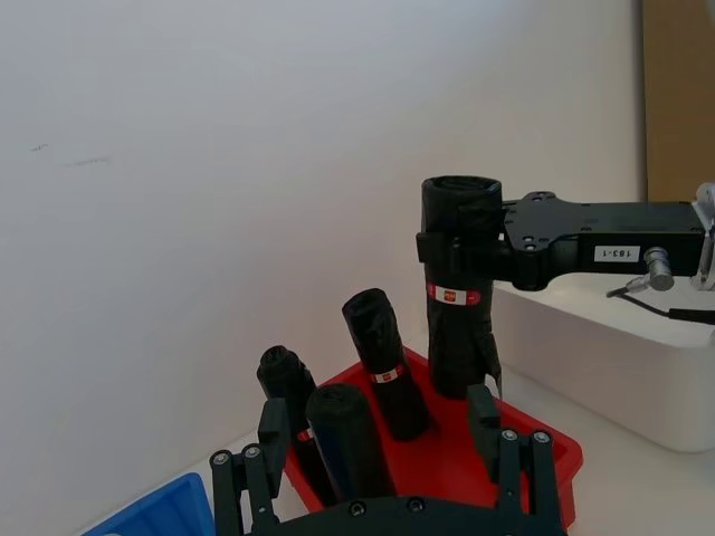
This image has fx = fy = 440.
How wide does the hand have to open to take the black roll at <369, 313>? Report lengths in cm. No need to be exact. The black roll at <369, 313> is approximately 4 cm in width.
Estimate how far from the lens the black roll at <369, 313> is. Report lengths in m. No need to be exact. The camera sees the black roll at <369, 313> at a depth of 0.39 m.
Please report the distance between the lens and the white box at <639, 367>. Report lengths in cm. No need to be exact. Looking through the camera, the white box at <639, 367> is about 34 cm away.
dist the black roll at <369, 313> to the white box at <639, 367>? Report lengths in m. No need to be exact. The black roll at <369, 313> and the white box at <639, 367> sit about 0.22 m from each other.
